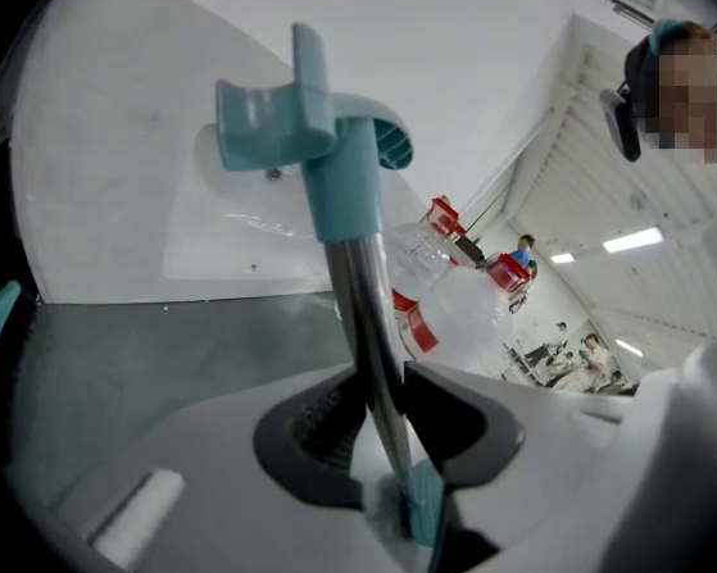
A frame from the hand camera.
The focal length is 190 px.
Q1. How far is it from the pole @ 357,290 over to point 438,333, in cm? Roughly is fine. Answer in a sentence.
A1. I get 51 cm.

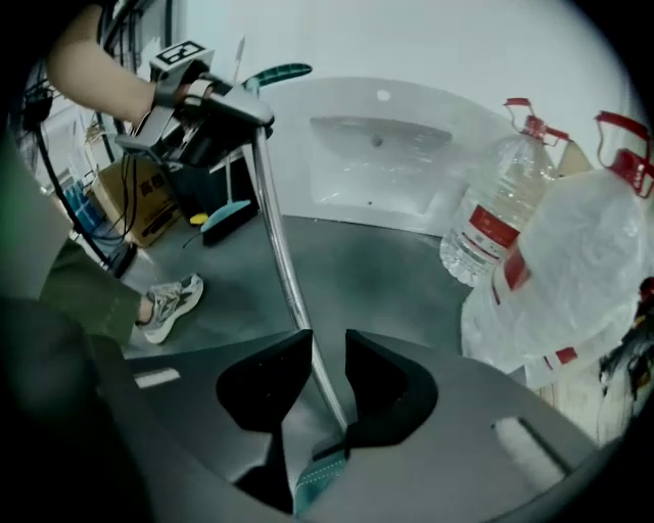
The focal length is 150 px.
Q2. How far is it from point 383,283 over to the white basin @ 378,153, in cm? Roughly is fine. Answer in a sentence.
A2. I get 42 cm.

